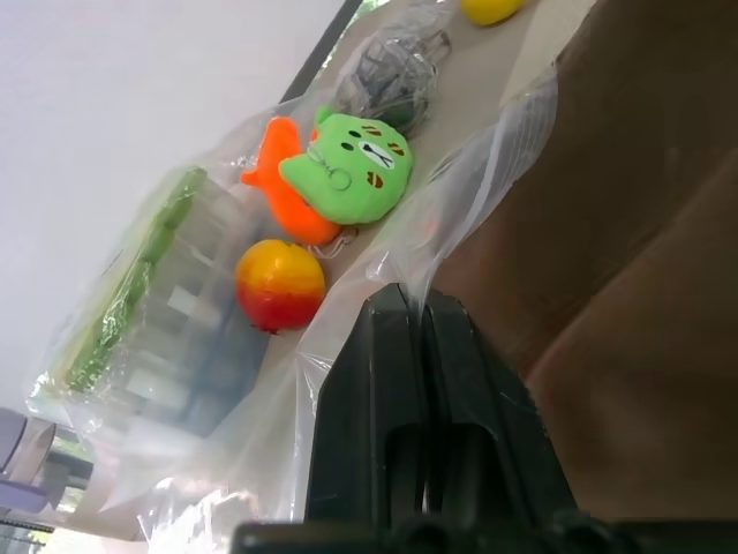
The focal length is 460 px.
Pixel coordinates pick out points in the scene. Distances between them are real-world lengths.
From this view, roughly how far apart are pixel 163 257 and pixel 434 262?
0.984 feet

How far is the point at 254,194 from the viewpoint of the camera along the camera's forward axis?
390 millimetres

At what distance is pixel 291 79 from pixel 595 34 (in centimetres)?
58.5

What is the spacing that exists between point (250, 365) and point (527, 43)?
1.110 feet

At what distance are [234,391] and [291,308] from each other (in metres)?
0.086

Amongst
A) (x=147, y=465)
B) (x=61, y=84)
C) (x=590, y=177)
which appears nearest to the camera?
(x=590, y=177)

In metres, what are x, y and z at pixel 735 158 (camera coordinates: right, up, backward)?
(0.119, 0.039, -0.145)

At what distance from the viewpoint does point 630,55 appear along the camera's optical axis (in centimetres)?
15.4

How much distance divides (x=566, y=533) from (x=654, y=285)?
0.124m

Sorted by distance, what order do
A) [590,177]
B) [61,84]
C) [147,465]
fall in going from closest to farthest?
[590,177] < [147,465] < [61,84]

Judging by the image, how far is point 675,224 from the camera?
6.11 inches

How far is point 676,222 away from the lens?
155 mm

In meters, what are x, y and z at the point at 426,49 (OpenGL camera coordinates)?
(0.053, 0.210, -0.414)

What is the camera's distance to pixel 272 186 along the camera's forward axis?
0.357 m

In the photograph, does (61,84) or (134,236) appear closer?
(134,236)

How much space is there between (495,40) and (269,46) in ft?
1.288

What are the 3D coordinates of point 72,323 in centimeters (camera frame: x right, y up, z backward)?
(-22.8, -3.5, -34.7)

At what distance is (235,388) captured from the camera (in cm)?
36.4

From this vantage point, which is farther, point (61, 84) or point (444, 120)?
point (61, 84)

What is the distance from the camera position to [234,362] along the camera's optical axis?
1.202 feet

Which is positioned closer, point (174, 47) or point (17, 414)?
point (17, 414)

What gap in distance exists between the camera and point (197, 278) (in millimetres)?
358

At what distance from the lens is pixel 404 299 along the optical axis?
8.8 centimetres
